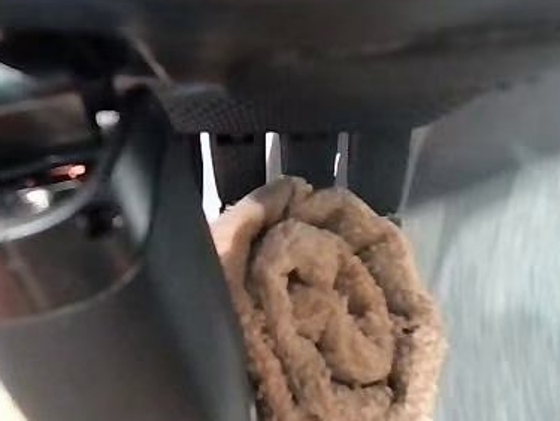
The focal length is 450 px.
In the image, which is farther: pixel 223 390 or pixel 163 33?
pixel 223 390

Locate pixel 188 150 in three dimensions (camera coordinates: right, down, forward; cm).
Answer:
(-1.5, -1.0, 7.4)

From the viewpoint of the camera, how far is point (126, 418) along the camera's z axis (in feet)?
0.222

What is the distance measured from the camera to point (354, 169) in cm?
11.0

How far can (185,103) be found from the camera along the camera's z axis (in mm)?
70

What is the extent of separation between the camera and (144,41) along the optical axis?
0.055 m

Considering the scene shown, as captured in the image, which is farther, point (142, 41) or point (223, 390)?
point (223, 390)

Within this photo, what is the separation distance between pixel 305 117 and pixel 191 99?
1.8 cm

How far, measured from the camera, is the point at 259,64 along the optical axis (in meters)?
0.059

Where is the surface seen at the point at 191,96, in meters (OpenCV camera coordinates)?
(-0.013, -0.017, 0.068)

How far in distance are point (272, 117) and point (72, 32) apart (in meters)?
0.030

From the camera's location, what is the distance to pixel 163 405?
0.226 feet

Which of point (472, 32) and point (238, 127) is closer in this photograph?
point (472, 32)

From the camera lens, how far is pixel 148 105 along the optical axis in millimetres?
65

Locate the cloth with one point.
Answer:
(342, 318)

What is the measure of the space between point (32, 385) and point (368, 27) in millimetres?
65

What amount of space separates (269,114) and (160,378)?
44 mm

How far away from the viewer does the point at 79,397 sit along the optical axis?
6.4 cm
